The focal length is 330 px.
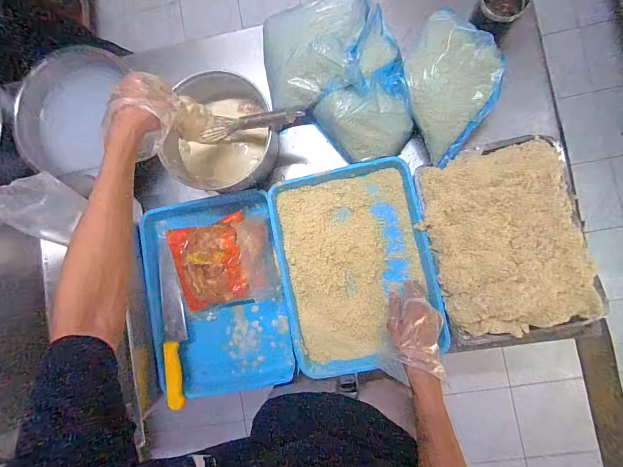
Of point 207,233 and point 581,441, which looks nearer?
point 207,233

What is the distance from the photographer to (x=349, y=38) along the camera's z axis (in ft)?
2.13

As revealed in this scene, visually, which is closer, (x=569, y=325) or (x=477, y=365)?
(x=569, y=325)

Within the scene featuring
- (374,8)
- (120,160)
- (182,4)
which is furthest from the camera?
(182,4)

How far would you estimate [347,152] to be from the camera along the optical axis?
2.307 feet

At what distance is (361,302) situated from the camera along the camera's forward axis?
698 millimetres

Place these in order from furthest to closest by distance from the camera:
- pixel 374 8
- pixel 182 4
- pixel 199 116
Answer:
pixel 182 4
pixel 374 8
pixel 199 116

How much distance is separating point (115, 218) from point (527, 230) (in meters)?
0.67

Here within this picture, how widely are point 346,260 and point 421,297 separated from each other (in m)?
0.18

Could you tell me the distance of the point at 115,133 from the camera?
1.428 ft

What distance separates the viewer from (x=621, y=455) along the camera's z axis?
4.116 ft

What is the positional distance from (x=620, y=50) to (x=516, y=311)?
1.59m

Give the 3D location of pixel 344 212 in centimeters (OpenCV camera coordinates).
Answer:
(7.2, -4.5, 71.9)

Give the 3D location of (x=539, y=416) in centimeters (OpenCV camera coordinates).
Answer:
(92.7, 74.7, 135.6)

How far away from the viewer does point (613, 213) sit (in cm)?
148.6

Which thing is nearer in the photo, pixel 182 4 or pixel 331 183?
pixel 331 183

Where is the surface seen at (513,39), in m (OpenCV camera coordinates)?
(0.432, -0.416, 0.714)

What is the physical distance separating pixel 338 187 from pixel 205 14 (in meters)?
1.68

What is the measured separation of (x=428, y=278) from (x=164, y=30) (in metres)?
2.06

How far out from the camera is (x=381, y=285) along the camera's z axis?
2.308 feet

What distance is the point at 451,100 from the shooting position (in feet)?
2.06

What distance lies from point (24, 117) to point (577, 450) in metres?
2.06

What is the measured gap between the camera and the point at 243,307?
0.74m
